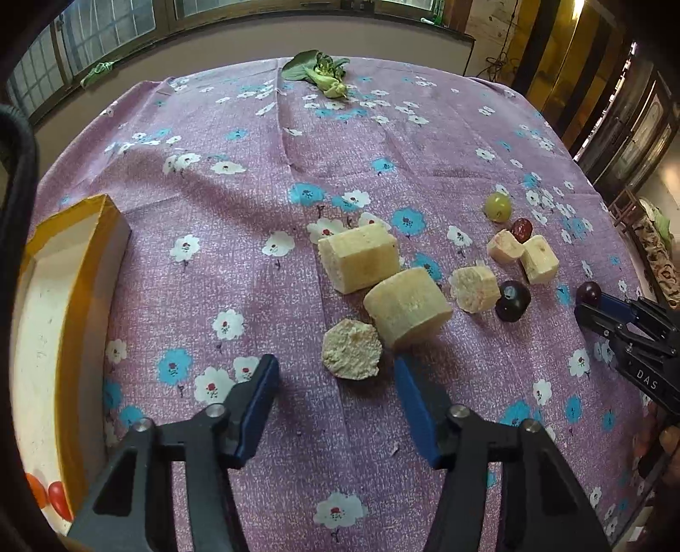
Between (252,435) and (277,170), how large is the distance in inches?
6.84

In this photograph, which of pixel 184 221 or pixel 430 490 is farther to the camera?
pixel 184 221

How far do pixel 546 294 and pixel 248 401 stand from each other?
21.8 cm

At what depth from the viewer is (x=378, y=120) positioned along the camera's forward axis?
24.5cm

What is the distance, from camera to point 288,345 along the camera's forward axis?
136mm

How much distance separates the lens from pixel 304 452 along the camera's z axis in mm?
112

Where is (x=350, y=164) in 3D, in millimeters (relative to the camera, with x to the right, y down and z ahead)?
(12, -107, 199)

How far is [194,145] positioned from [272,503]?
315mm

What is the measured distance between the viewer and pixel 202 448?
0.186 ft

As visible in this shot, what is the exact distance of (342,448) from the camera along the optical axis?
11.4cm

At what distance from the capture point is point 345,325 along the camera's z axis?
5.00 inches

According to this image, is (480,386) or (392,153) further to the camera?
(392,153)

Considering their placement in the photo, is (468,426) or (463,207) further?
(463,207)

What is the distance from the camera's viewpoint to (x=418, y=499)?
10.1 cm

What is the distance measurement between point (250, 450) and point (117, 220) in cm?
19.1

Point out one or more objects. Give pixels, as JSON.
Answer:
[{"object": "yellow tray", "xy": [81, 271]}]

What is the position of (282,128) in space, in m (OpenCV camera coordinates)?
(-0.051, -0.157, 0.211)

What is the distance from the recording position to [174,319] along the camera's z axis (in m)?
0.14
